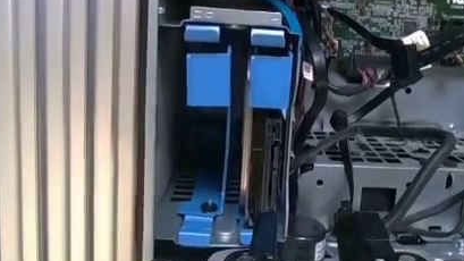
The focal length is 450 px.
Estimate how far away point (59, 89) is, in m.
0.369
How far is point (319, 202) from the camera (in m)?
0.297
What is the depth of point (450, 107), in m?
0.392
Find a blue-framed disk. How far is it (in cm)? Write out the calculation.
Location: (216, 77)
Edges: (202, 245), (209, 25)
Apparent span = sqrt((209 - 202)^2 + (245 - 25)^2) = 220 px
Physical span: about 11.0 cm
Depth = focal length * physical span / apparent span = 450 * 11.0 / 220 = 22.5 cm
